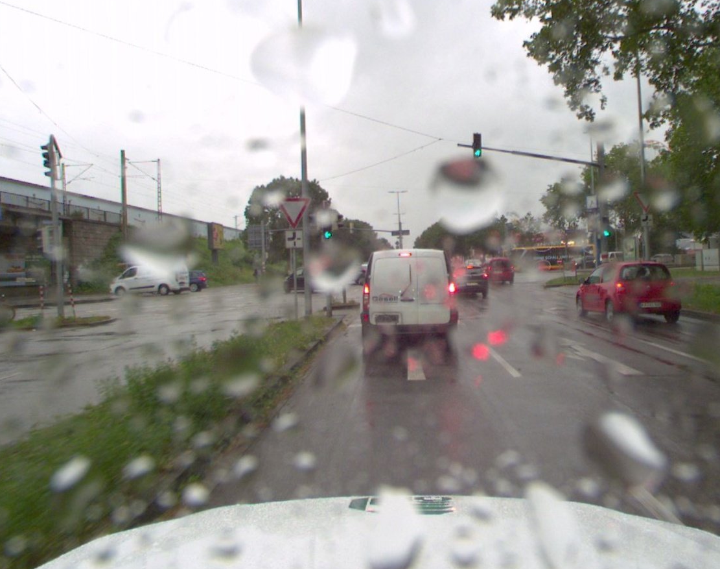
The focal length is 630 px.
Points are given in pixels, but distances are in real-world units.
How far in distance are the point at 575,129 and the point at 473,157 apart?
3.63 m

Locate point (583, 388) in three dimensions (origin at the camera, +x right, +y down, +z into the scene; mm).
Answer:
(2659, 1196, 7331)

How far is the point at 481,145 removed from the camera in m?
22.3

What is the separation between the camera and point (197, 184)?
14.3 metres

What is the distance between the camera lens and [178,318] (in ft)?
69.0

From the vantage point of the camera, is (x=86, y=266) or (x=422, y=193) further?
(x=86, y=266)

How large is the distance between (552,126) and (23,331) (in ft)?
60.4

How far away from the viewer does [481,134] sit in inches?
868

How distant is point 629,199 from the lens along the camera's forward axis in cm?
2122

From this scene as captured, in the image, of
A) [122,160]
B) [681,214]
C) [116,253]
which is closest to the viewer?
[681,214]

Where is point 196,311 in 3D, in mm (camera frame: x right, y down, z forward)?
(-6148, 977, 24454)

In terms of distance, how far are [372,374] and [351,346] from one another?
59cm

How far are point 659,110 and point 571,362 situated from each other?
41.9ft

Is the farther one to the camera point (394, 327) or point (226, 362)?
point (394, 327)

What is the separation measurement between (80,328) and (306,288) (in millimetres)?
8344

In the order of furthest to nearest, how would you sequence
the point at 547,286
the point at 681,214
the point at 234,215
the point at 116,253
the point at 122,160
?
the point at 116,253 > the point at 122,160 > the point at 681,214 > the point at 547,286 > the point at 234,215

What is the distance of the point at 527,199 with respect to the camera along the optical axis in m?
22.4

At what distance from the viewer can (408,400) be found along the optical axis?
34.6 feet

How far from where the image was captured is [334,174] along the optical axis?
581 inches

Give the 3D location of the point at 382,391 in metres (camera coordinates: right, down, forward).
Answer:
(0.42, 1.77, 10.65)

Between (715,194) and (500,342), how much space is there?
129 ft

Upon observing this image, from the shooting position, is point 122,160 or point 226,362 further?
point 122,160

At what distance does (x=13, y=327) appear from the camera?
19740 mm
